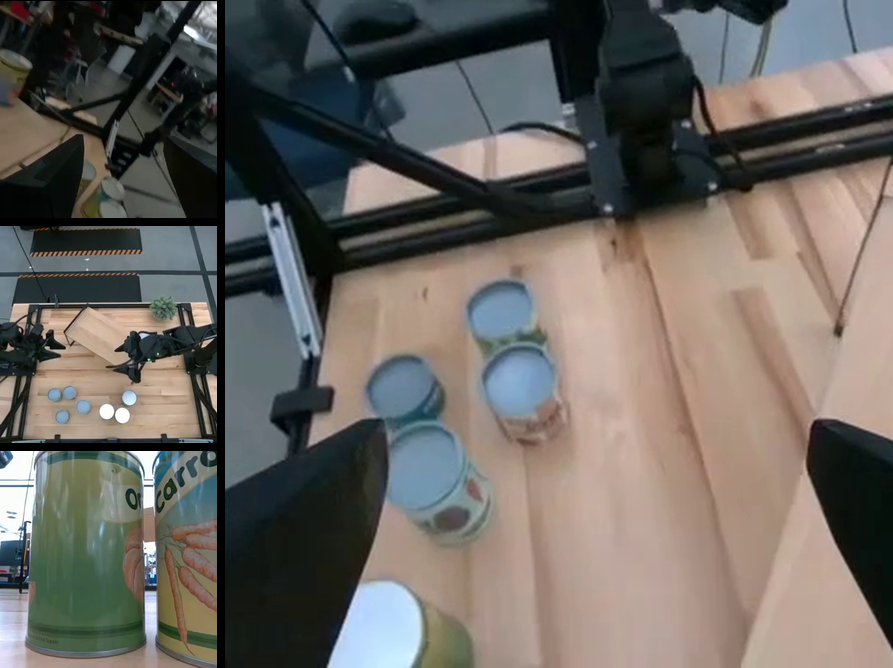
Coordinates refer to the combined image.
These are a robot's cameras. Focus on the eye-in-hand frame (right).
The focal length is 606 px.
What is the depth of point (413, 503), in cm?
40.4
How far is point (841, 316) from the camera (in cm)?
50.4
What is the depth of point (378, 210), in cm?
68.9
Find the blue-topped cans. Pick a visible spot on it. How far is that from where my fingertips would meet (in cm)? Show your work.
Where the fingertips would meet: pixel (610, 441), depth ≈ 10.9 cm
Blue-topped cans: pixel (517, 382), depth ≈ 47.3 cm
Ahead = object depth - fingertip depth = 47.3 - 10.9 = 36.4 cm
Right of the fingertips ≈ -3.8 cm
Down from the fingertips ≈ 1.6 cm
Total distance = sqrt(ahead^2 + right^2 + down^2) = sqrt(36.4^2 + (-3.8)^2 + 1.6^2) = 36.6 cm
